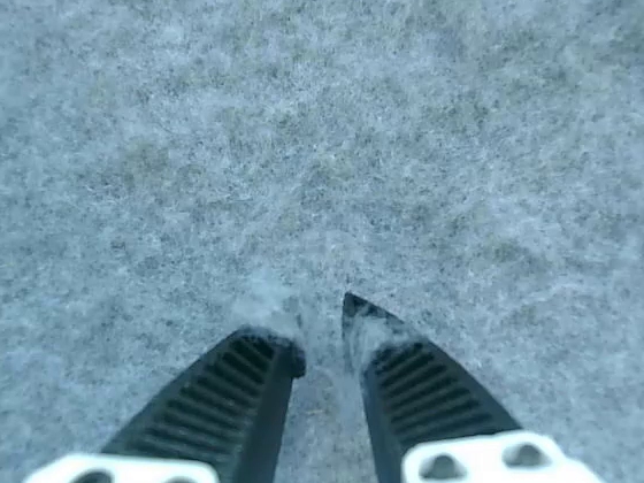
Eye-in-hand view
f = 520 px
**How far back from the lens is pixel 81,50?
1. 15 cm 2. 30 cm**
1.

**What depth does the camera see pixel 432,284 at?
1. 6 cm 2. 60 cm 3. 28 cm 4. 13 cm**
4.

**Estimate how far from the lens pixel 186,257 is.
1. 14 cm 2. 9 cm 3. 5 cm 4. 3 cm**
1.

**What is the Euclidean distance between pixel 186,257 and pixel 53,161?
1. 2 cm 2. 5 cm 3. 3 cm**
2.

